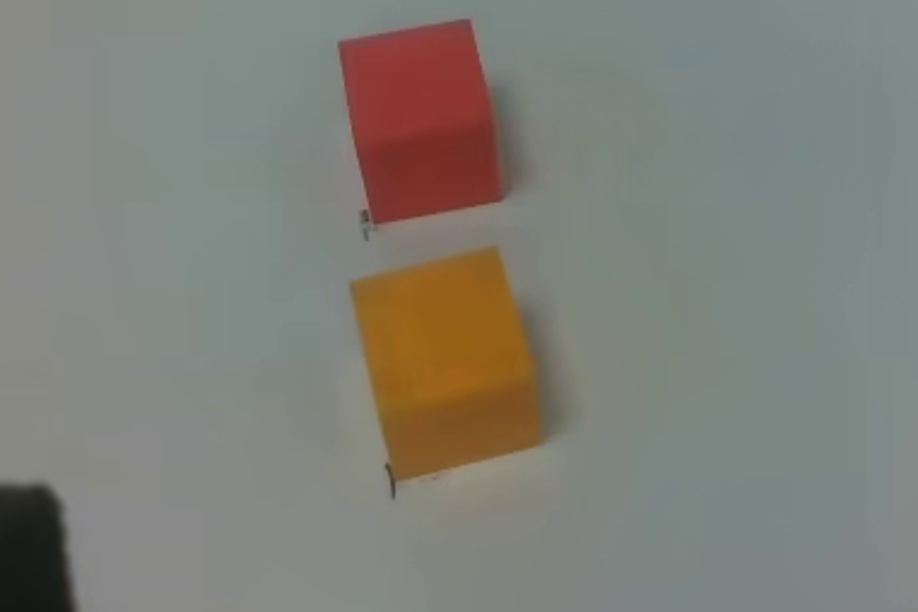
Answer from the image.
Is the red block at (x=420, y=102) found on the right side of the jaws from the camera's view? No.
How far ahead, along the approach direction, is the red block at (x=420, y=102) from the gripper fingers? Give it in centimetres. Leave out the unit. 29.6
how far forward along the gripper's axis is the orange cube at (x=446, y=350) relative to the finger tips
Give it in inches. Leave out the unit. 9.0
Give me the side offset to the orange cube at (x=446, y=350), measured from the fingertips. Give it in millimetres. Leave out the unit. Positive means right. -14
